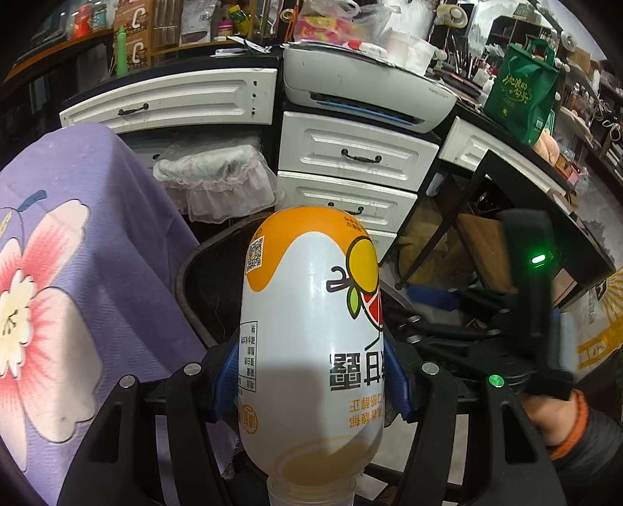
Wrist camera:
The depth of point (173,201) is 64 centimeters.
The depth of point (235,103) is 46 centimeters.
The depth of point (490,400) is 5 centimeters.
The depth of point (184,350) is 16 centimeters.
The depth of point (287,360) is 7 centimeters.
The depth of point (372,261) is 10 centimeters.
